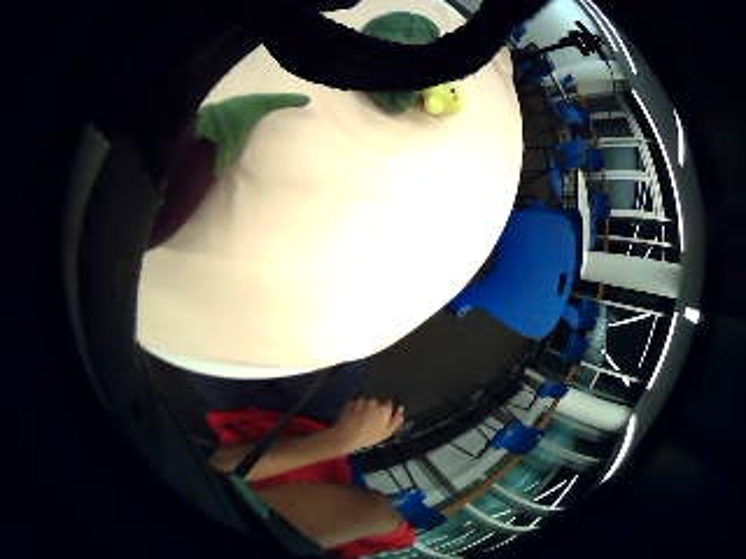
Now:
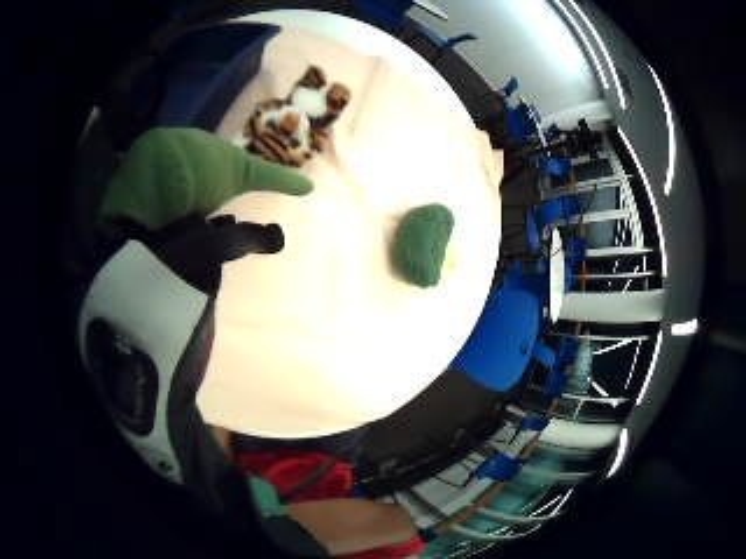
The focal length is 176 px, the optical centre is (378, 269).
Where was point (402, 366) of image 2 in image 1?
[395, 251]
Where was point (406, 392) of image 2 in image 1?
[408, 306]
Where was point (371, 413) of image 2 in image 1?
[346, 339]
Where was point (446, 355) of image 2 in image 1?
[472, 253]
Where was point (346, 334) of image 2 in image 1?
[284, 169]
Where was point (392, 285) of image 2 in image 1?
[366, 111]
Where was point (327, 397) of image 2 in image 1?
[257, 291]
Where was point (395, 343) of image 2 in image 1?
[377, 201]
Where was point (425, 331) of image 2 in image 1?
[433, 197]
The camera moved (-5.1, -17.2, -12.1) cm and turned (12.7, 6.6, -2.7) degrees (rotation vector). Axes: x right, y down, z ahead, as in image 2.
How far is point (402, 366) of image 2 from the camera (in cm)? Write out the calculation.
Same point in image 1: (395, 251)
Lens distortion: too large to triangulate
Estimated depth: about 32.2 cm
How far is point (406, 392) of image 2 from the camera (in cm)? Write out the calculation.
Same point in image 1: (408, 306)
Lens distortion: too large to triangulate
Estimated depth: about 33.0 cm
